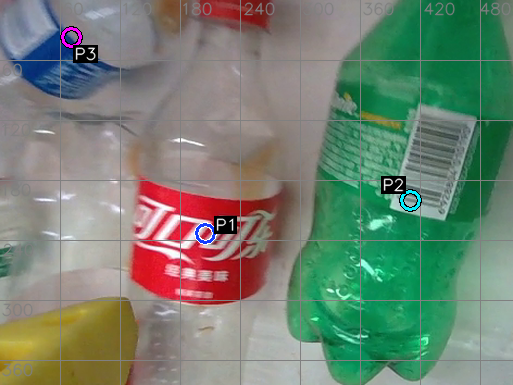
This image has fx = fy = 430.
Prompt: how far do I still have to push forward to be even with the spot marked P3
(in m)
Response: 0.121

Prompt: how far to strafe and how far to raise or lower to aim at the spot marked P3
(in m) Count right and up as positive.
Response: -0.111, +0.040

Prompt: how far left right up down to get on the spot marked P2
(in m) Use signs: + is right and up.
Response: +0.024, +0.008

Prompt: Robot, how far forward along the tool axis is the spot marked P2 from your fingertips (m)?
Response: 0.038

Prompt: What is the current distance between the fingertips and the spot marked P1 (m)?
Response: 0.084

